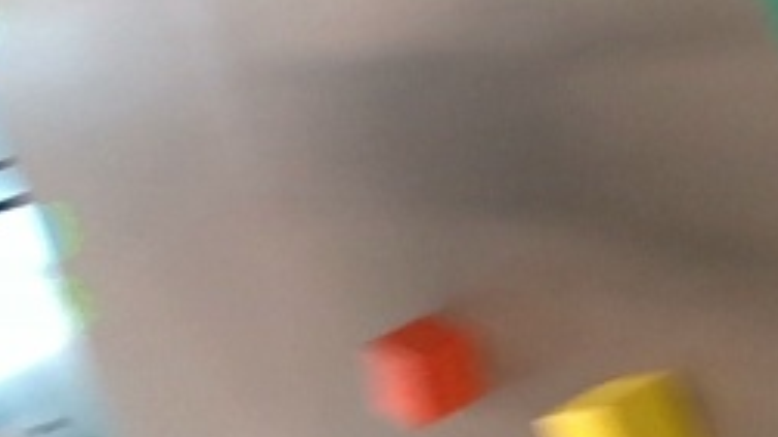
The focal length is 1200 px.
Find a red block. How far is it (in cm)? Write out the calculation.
Pixel: (423, 370)
Opposite edges: (370, 388), (479, 352)
Apparent span = sqrt((479 - 370)^2 + (388 - 352)^2) = 115 px
Real span: about 7.5 cm
Distance from the camera = focal length * real span / apparent span = 1200 * 7.5 / 115 = 78.3 cm
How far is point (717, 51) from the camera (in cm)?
50.2
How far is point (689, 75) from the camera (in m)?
0.521
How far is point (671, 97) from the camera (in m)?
0.535
